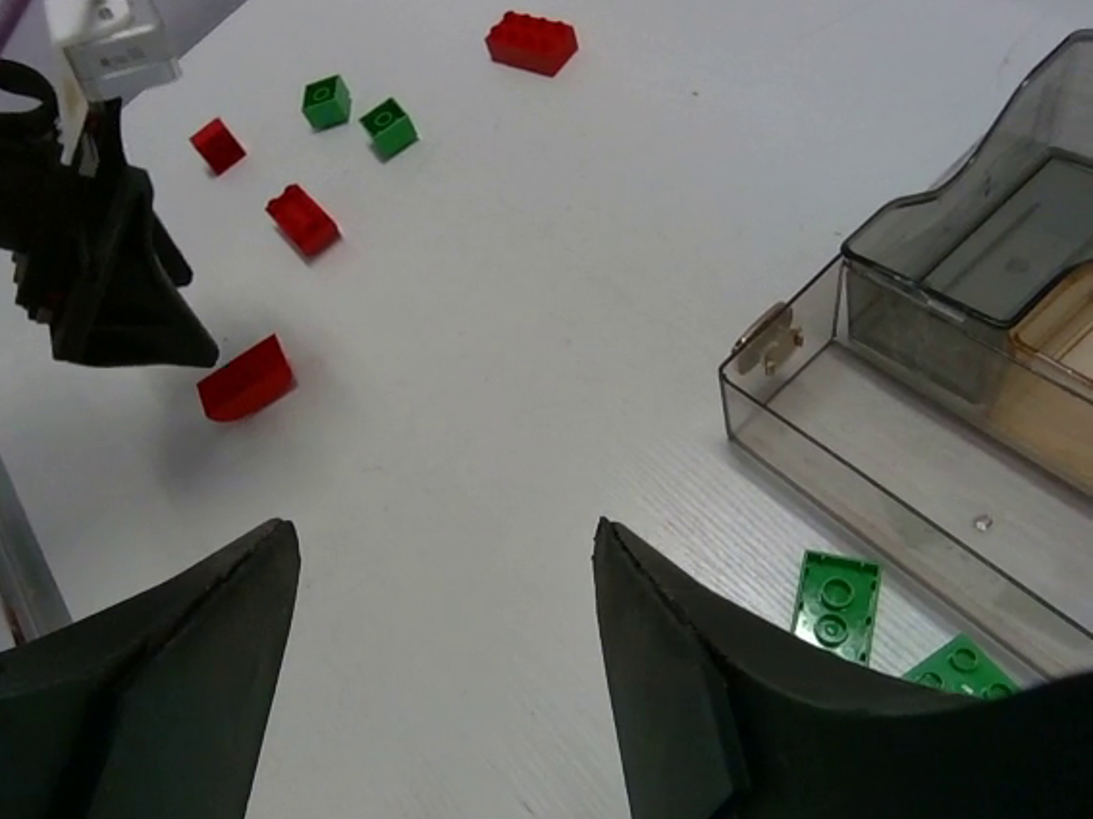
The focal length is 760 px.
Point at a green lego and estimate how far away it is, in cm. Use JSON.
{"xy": [837, 588], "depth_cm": 33.1}
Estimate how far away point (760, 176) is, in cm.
45.1
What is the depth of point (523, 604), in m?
0.384
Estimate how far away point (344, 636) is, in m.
0.409
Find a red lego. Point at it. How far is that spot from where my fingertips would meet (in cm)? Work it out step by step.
Where the fingertips would meet: at (444, 540), depth ≈ 14.9 cm
Red lego: at (538, 45), depth ≈ 54.7 cm
Ahead = object depth − fingertip depth = 54.7 − 14.9 = 39.8 cm
Right of the fingertips ≈ 5.1 cm
Down from the fingertips ≈ -31.6 cm
Straight-line distance = √(ahead² + right² + down²) = √(39.8² + 5.1² + (-31.6)²) = 51.1 cm
